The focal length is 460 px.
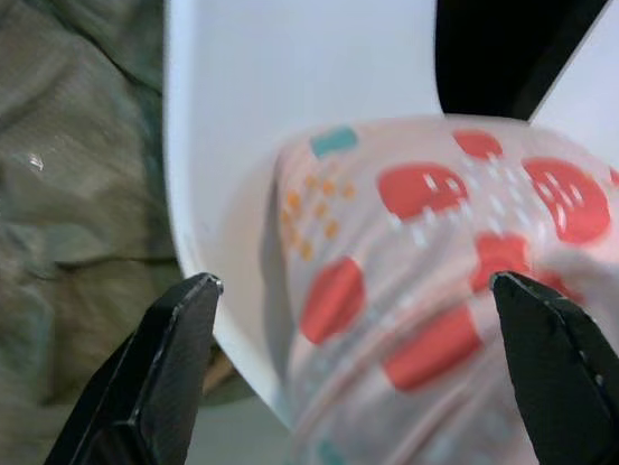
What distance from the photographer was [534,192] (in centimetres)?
32.6

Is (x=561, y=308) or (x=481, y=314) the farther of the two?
(x=481, y=314)

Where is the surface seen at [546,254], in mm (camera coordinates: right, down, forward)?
(160, 15, 300)

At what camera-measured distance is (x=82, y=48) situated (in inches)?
15.26

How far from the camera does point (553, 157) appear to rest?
36.8 centimetres

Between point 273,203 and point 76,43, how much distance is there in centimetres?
21.0

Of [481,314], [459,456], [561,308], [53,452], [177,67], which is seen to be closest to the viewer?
[53,452]

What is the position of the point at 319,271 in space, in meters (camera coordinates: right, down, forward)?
(0.007, 0.028, 0.323)

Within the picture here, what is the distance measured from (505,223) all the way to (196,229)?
9.42 inches

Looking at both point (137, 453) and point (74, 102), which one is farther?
point (74, 102)

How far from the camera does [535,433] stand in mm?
89

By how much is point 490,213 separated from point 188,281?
0.818 feet

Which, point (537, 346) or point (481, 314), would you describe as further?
point (481, 314)

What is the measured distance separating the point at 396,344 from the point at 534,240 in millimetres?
125

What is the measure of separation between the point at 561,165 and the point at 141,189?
349 mm

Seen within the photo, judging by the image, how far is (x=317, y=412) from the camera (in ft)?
0.86

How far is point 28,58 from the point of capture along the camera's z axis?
14.90 inches

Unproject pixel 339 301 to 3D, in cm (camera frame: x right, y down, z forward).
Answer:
(2.0, 4.5, 29.3)

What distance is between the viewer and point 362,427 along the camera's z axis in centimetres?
24.0

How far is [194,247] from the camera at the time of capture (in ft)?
1.23

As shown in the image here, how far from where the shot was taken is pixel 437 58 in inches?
20.00

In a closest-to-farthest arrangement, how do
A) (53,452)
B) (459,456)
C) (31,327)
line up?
(53,452), (459,456), (31,327)

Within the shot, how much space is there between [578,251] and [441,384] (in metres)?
0.15
